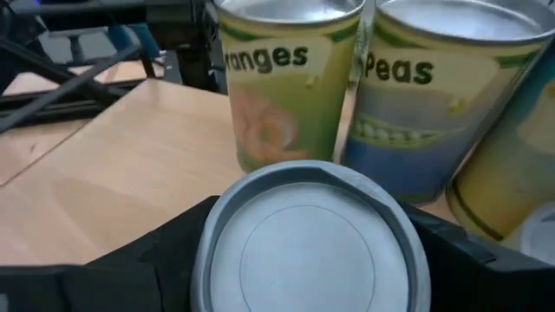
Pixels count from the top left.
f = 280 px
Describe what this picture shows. A round object with a pale top is in the foreground between dark gripper parts, with several labelled cans behind it on a light wooden surface.
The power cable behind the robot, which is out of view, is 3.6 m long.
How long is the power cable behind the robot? The power cable is 3.6 m long.
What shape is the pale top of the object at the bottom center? Round
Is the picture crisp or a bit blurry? A bit blurry
I want to know how far the point at 195,245 is from the camera. Answer in a sentence. It's about 77 millimetres away.
dist the point at 195,245 to the can at 310,236? Tell me briefly. Looks like 32 millimetres.
